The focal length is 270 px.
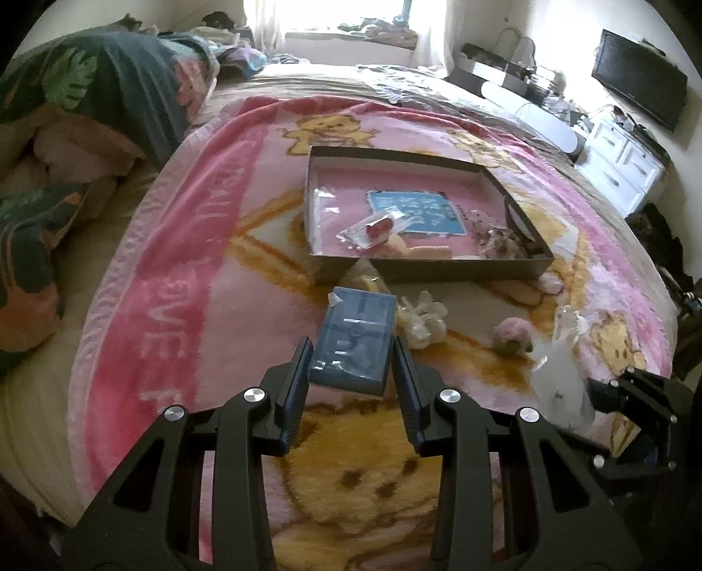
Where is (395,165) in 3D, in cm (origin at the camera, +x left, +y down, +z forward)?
(-7.1, -17.9, 39.4)

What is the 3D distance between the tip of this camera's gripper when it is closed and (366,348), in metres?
0.03

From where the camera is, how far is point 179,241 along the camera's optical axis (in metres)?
0.27

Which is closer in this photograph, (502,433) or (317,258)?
(502,433)

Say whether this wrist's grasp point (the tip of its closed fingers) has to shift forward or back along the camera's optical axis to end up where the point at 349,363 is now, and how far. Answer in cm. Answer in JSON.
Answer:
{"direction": "back", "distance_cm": 3.2}

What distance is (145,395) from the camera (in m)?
0.16

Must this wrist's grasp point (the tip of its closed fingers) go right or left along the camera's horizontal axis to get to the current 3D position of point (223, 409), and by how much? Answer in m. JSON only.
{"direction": "left", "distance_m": 0.039}

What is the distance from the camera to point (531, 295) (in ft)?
0.91

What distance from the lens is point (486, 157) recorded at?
53.2 cm

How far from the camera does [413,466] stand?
0.502 ft

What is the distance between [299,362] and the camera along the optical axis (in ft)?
0.32

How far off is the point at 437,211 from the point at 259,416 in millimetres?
337

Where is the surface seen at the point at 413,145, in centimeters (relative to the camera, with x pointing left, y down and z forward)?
(-13.0, -27.5, 49.5)

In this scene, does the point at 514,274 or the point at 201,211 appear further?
the point at 201,211

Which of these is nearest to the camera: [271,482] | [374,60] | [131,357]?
[271,482]

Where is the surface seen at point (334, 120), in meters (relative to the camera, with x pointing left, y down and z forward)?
(0.034, -0.353, 0.525)

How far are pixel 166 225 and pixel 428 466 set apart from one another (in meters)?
0.38

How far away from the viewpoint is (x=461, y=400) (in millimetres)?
73

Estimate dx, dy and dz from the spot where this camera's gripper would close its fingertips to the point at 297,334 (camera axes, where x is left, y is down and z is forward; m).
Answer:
(0.043, 0.010, 0.086)

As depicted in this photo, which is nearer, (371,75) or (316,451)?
(316,451)

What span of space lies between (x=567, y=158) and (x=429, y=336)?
1.19m

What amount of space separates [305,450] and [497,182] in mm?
446

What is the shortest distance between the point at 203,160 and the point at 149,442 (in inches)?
17.96

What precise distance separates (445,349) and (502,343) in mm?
54

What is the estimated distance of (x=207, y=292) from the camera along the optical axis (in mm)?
234

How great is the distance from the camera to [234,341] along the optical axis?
20.5 centimetres

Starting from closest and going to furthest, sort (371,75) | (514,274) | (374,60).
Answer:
(514,274) → (371,75) → (374,60)
